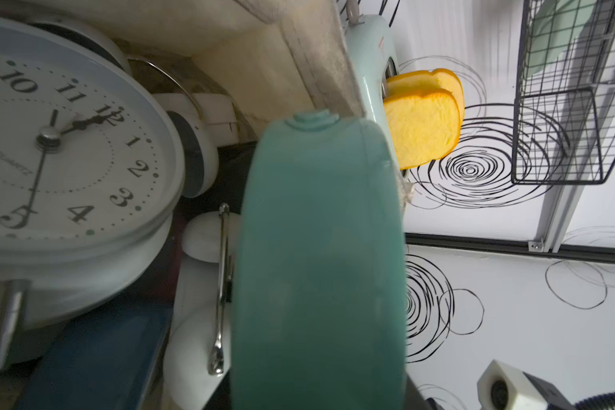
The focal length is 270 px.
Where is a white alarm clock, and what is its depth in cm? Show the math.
Location: (59, 152)
Edge pixels: (59, 37), (59, 321)
Size in pixels = 321 - 37 = 284 px
Physical size ≈ 11.5 cm
Distance from the camera = focal length × physical size / size in pixels = 270 × 11.5 / 284 = 10.9 cm
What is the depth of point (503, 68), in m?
0.430
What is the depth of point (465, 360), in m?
0.706
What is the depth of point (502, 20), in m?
0.381
